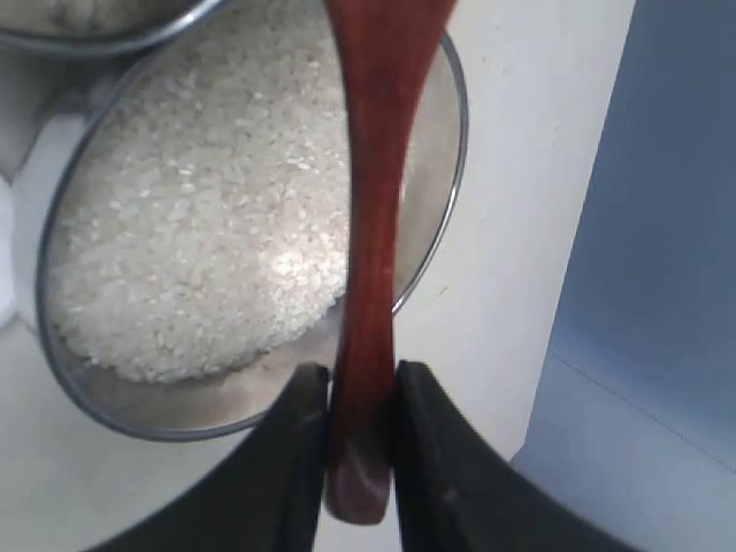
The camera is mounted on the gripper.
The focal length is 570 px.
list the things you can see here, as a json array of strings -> ["metal bowl of white grains", "part of another metal bowl", "reddish-brown utensil", "black gripper fingers", "white surface"]
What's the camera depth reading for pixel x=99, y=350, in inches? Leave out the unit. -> 5.9
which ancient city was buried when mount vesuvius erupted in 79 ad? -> pompeii was buried by that eruption, along with nearby herculaneum.
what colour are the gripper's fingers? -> the gripper's fingers are black.
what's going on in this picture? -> a black gripper is holding a reddish-brown utensil over a metal bowl of white, rice-like grains on a pale surface.
